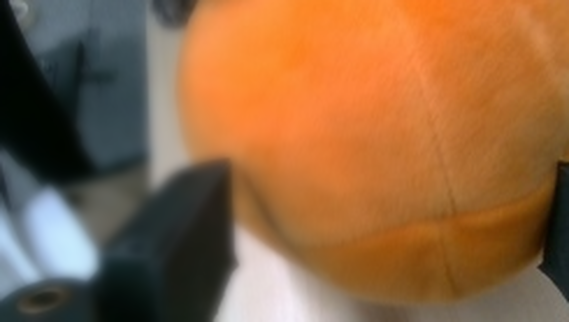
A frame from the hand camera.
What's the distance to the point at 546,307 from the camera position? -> 16 cm
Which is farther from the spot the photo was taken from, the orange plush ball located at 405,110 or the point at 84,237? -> The point at 84,237
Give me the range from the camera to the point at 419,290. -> 11 cm
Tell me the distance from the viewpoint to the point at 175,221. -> 8 cm
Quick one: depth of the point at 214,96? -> 12 cm
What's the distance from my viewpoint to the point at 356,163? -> 10 cm
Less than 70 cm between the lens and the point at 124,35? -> No
